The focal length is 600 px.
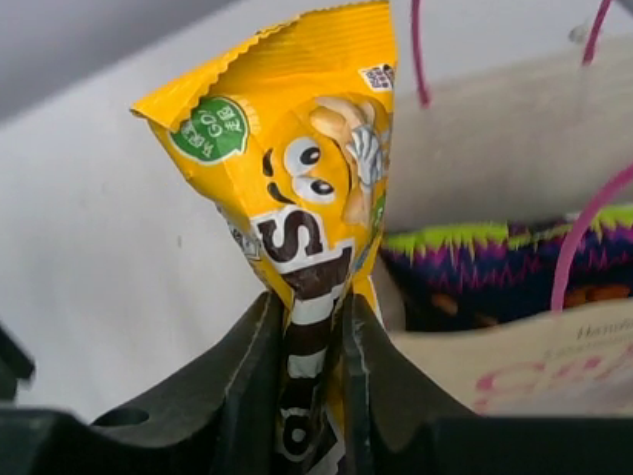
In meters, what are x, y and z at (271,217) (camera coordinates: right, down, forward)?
(-0.009, -0.004, 0.125)

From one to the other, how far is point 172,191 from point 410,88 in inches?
10.09

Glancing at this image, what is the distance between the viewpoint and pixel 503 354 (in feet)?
0.777

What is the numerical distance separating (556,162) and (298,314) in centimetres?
24.6

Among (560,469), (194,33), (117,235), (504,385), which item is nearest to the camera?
(560,469)

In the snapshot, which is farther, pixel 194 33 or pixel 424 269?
pixel 194 33

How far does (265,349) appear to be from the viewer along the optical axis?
0.106 metres

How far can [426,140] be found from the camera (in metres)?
0.303

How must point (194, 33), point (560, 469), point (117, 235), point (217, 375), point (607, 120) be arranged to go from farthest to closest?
point (194, 33) → point (117, 235) → point (607, 120) → point (217, 375) → point (560, 469)

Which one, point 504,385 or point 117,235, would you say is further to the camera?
point 117,235

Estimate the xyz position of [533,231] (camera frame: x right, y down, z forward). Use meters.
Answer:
(0.115, -0.003, 0.313)

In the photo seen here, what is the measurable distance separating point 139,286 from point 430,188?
0.331m

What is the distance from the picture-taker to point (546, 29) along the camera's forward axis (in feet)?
1.937

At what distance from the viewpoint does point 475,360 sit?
0.240 m

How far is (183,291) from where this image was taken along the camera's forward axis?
0.548 metres

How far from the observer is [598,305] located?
8.31 inches

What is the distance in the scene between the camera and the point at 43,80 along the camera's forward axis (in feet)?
2.356

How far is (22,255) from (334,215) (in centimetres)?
56.2

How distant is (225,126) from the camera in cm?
12.3

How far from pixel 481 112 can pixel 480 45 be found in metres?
0.340

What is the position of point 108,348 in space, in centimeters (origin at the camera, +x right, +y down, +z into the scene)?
(-18.4, 9.8, 53.9)

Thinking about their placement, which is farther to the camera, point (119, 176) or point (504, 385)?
point (119, 176)

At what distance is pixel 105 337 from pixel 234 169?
466 millimetres
